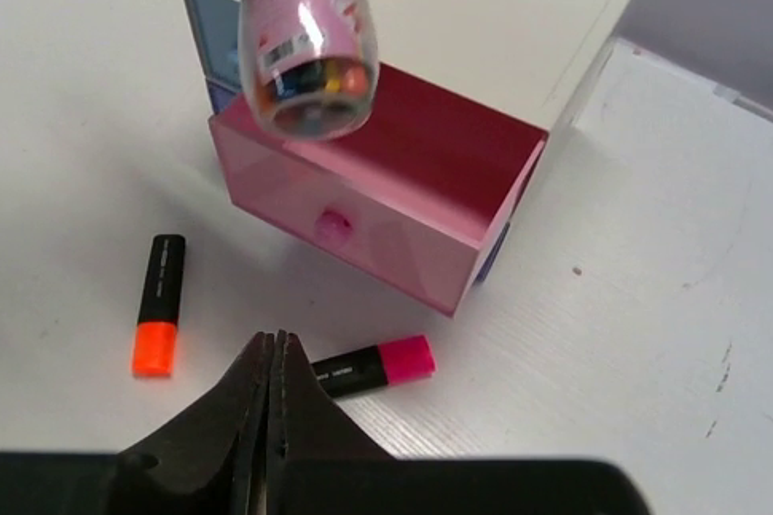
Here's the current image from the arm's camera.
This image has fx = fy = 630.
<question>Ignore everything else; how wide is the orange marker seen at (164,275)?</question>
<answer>Close to 2.6 cm.</answer>
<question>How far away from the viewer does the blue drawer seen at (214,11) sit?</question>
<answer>37.3 cm, roughly.</answer>
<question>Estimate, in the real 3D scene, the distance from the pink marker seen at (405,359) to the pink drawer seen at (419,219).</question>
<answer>Just about 14.1 cm.</answer>
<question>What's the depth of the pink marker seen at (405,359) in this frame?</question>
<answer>That's 39.6 cm.</answer>
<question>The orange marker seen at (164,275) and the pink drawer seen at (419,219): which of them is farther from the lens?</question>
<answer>The orange marker is the more distant one.</answer>
